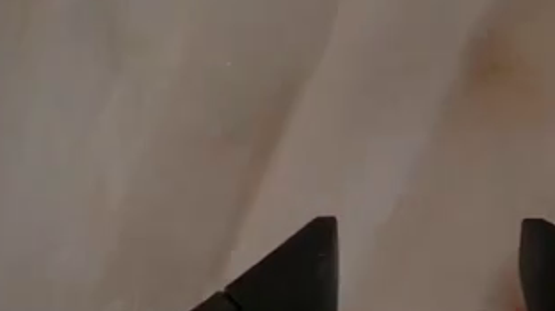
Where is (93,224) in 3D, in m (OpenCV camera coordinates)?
(-0.071, 0.027, 0.244)

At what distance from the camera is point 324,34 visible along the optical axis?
19.7cm

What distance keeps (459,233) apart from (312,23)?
3.61 inches

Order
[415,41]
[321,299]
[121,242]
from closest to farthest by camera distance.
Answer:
[321,299] < [415,41] < [121,242]

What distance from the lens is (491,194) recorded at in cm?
19.6

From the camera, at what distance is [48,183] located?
24.4cm

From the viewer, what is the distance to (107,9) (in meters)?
0.217

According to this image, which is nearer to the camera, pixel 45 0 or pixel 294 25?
pixel 294 25

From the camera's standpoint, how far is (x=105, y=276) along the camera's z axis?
249mm

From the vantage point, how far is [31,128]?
0.239 metres

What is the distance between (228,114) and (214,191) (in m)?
0.031

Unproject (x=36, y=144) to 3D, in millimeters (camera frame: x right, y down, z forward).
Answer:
(-91, -4, 240)

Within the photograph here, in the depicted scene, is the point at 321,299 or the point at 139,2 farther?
the point at 139,2

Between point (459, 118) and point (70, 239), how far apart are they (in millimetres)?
162

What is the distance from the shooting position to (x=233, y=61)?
209mm

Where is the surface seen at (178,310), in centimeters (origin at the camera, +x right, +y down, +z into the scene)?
(-3.9, 6.3, 24.4)

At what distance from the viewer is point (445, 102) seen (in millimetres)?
192

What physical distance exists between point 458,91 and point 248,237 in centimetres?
9.7

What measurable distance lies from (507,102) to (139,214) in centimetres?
14.6

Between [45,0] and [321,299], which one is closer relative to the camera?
[321,299]

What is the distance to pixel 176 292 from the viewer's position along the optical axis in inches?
9.53

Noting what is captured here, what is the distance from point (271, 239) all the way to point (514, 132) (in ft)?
0.325

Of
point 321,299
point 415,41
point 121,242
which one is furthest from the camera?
point 121,242
